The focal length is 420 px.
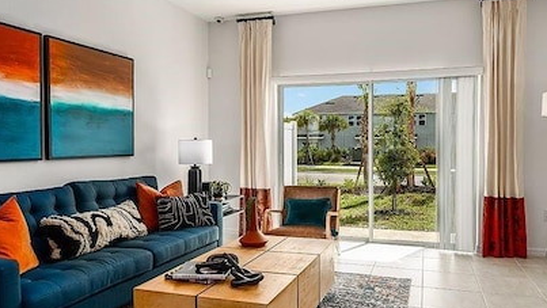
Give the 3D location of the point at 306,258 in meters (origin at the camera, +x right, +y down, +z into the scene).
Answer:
(0.23, 0.72, 2.89)

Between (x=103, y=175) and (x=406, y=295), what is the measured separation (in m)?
3.02

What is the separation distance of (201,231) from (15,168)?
1557mm

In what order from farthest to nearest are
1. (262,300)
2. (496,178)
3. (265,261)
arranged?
(496,178)
(265,261)
(262,300)

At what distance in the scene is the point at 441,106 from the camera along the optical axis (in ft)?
16.0

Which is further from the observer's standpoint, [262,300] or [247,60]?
[247,60]

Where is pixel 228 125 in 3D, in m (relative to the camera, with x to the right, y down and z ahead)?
(-0.60, -0.39, 5.92)

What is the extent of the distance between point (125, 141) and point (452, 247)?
385 cm

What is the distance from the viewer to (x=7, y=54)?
3266 millimetres

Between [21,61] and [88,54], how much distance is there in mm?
701

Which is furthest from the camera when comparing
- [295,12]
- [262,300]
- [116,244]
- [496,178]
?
[295,12]

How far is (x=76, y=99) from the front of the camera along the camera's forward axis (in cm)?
388

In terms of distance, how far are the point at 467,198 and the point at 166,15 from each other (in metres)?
4.13

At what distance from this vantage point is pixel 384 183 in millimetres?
5306

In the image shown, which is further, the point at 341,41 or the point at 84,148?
the point at 341,41

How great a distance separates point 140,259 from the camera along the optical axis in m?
3.20

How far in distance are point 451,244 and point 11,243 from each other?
170 inches

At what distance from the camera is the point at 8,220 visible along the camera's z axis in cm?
277

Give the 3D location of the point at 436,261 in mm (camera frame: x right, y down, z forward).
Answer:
(1787, 1174, 4453)

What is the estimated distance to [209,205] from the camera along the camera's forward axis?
4332mm

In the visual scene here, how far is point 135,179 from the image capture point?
4263 millimetres

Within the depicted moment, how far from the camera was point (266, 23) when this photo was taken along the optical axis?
18.3ft

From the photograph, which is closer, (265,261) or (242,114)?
(265,261)
